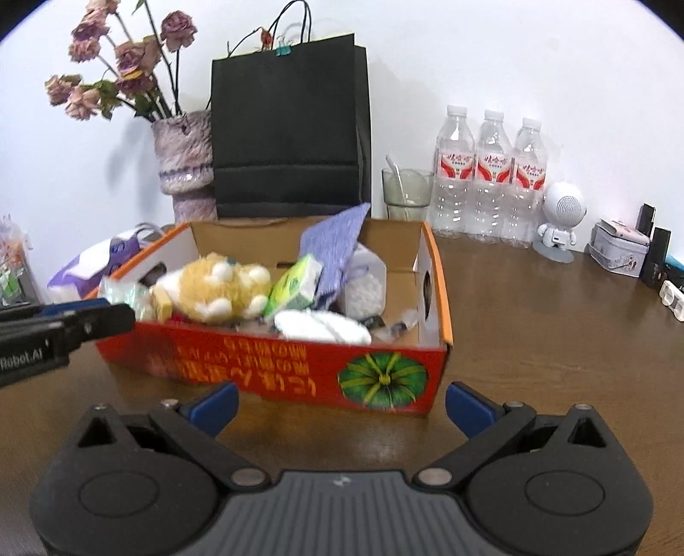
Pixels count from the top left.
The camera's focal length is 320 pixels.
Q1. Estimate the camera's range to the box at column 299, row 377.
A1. roughly 0.211 meters

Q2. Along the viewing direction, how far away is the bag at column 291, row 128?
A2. roughly 0.411 meters

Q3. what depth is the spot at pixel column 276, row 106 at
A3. roughly 0.398 meters

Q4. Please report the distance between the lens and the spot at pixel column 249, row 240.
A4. roughly 0.409 meters

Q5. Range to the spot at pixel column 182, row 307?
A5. roughly 0.261 meters

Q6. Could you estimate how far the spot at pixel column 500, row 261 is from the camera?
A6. roughly 0.438 meters

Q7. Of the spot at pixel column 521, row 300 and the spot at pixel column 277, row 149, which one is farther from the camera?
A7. the spot at pixel column 277, row 149

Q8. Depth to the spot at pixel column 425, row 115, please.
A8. roughly 0.447 meters

